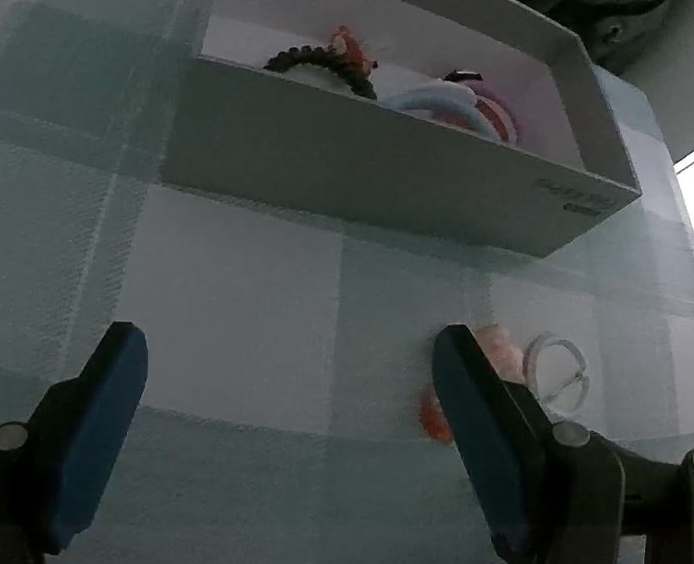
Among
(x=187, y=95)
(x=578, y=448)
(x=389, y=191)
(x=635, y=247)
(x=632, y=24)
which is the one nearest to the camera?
(x=578, y=448)

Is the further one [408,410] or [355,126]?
[408,410]

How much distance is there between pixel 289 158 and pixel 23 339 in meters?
0.10

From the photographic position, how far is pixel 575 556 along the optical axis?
0.06m

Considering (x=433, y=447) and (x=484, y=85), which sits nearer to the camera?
(x=433, y=447)

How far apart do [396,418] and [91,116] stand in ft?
0.50

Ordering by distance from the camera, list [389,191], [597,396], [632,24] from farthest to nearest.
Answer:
[632,24]
[597,396]
[389,191]

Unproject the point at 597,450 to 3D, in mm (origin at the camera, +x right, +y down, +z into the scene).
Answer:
(42, 29, 75)

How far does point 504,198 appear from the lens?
0.18m

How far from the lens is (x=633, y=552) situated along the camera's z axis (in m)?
0.20

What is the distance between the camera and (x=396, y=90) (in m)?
0.23

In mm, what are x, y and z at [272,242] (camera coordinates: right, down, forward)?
(-26, -14, 178)

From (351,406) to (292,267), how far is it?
2.05 inches

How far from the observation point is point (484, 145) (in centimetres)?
15.2

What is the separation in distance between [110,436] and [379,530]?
0.349 ft

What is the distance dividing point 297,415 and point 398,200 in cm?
8.2

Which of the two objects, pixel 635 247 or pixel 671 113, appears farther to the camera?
pixel 671 113

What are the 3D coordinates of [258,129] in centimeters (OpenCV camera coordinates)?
(-2.5, -4.4, 14.3)

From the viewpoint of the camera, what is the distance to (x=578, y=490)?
2.66 inches

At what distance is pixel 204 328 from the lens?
15.7cm

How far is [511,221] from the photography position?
7.89 inches

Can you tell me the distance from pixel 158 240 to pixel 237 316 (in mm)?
36

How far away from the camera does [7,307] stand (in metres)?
0.13
